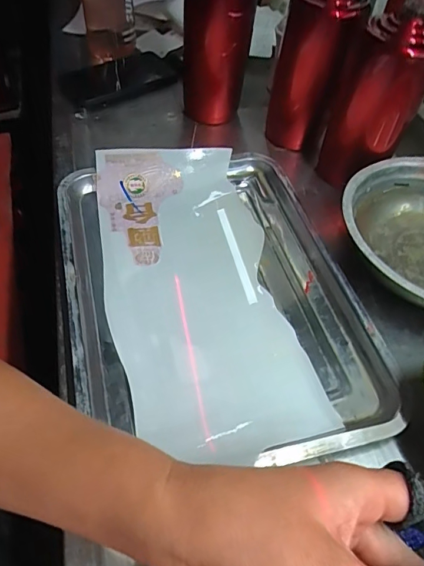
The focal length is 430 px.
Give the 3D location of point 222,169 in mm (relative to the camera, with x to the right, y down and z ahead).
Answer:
(13, -134, 500)

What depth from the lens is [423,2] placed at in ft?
1.312

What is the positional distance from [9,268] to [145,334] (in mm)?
433

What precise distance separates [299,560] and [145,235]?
1.118 feet

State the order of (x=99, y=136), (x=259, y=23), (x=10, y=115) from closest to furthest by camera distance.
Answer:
(x=99, y=136), (x=259, y=23), (x=10, y=115)

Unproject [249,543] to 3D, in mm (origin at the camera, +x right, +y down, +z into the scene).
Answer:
(14, 97, 159)

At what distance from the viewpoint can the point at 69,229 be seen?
1.375 ft

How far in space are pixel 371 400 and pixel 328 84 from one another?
36.6 cm

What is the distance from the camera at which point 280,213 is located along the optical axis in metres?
0.480

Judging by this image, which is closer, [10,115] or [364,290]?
[364,290]

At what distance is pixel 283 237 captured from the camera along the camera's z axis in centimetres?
45.9

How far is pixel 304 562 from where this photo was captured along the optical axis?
0.511 feet

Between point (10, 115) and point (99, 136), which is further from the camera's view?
point (10, 115)

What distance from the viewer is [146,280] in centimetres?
41.0

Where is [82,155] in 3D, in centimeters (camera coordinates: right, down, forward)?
(-15.3, -15.1, 49.6)

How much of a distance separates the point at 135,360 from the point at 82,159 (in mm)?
262

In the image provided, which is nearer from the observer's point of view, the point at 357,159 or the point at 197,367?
the point at 197,367

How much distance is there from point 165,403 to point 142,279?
0.125m

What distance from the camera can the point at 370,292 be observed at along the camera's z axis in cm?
43.1

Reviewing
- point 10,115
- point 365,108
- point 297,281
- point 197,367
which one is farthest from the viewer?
point 10,115

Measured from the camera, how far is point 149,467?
0.190m

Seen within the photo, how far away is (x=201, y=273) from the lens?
16.60 inches

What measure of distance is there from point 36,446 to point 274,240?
319 millimetres
